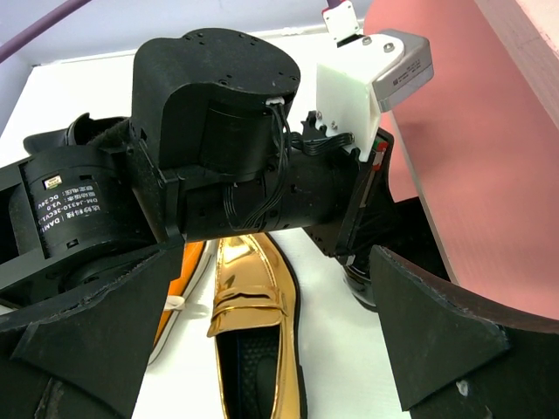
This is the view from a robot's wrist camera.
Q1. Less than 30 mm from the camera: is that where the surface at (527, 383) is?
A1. no

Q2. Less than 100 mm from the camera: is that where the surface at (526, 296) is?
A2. no

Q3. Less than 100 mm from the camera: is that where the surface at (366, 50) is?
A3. no

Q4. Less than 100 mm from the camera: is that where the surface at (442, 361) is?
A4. yes

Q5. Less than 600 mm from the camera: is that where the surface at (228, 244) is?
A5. yes

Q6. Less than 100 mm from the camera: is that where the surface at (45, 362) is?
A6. yes

